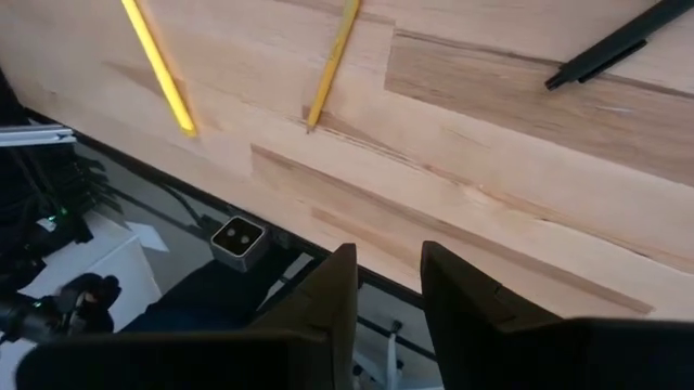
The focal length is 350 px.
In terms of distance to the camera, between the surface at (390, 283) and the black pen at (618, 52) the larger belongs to the surface at (390, 283).
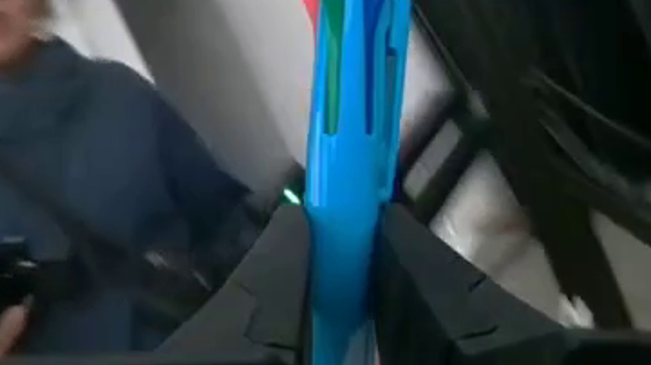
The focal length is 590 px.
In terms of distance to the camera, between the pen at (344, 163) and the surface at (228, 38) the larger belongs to the surface at (228, 38).
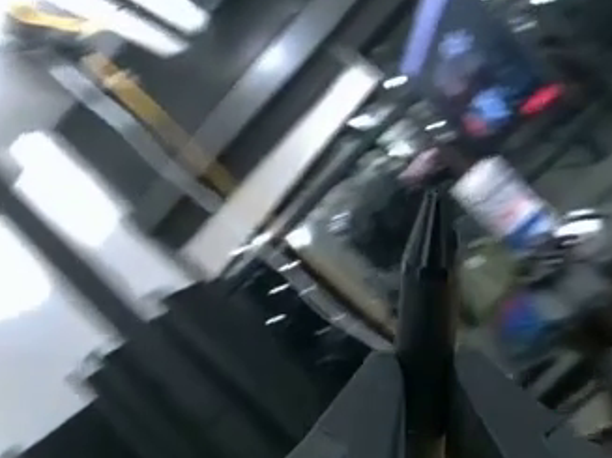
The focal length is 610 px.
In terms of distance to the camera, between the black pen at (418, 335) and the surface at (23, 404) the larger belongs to the surface at (23, 404).
